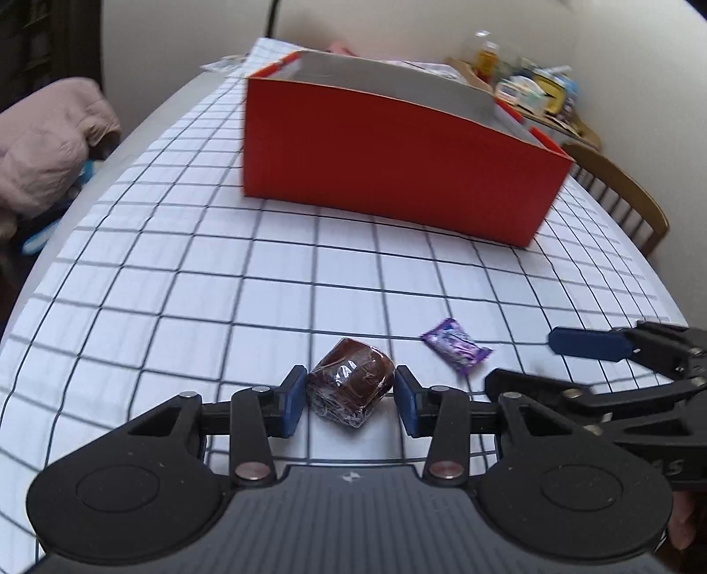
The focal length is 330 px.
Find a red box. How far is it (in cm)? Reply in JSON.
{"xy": [398, 164], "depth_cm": 24.3}
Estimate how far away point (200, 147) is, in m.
0.331
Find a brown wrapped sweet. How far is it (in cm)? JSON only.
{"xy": [351, 382], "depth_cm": 13.8}
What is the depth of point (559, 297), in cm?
26.2
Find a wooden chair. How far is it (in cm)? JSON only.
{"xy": [619, 190], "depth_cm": 75.3}
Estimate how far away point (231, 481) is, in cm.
5.6
